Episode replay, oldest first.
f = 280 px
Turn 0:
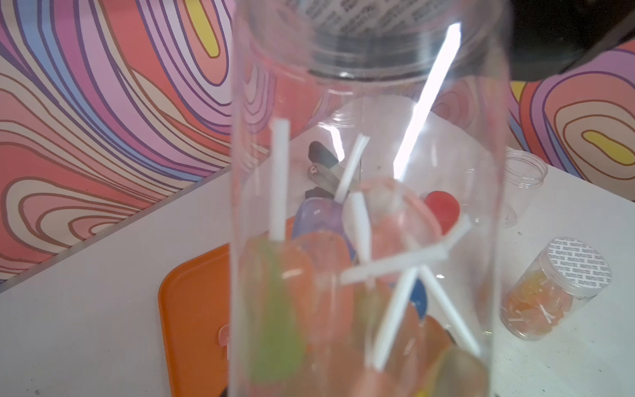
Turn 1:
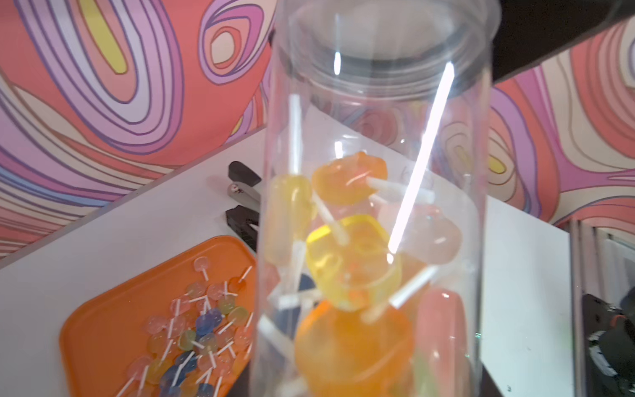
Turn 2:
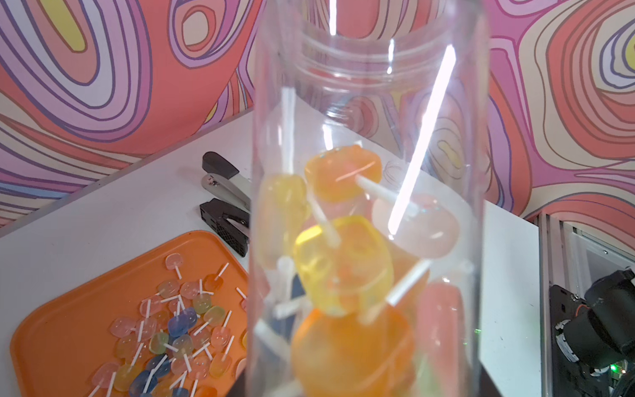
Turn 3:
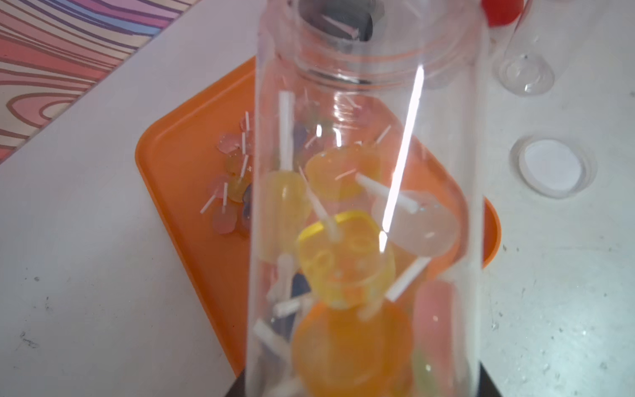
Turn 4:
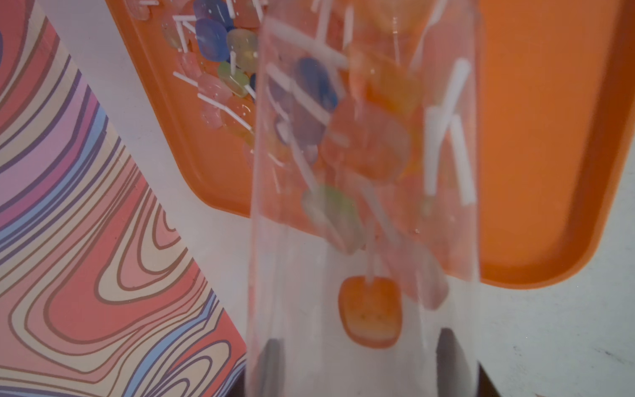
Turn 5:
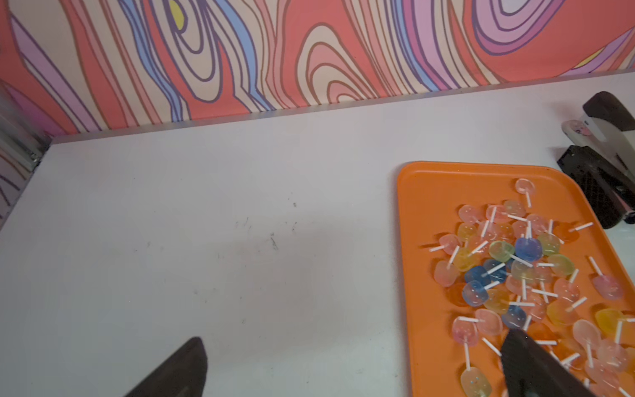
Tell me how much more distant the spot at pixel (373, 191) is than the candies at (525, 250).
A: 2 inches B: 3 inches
B
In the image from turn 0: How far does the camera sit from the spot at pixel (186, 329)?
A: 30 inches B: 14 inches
B
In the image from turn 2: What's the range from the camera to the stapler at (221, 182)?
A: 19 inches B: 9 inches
A
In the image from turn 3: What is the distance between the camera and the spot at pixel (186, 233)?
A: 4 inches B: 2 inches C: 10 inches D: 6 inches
C
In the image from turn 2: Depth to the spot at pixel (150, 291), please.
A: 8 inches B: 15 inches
B
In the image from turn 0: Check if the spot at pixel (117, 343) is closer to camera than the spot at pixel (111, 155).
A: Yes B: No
A
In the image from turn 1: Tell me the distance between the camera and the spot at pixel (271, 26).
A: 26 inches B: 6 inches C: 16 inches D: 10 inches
A
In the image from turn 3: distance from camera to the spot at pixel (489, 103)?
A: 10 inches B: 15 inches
A
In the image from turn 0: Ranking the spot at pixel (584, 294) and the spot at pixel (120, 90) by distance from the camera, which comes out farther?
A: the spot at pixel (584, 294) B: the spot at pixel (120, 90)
B
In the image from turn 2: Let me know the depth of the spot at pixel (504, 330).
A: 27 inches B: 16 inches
B
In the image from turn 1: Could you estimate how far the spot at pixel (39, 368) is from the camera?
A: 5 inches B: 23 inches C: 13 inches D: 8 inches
C
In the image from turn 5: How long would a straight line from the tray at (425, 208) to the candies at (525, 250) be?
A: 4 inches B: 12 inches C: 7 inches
A
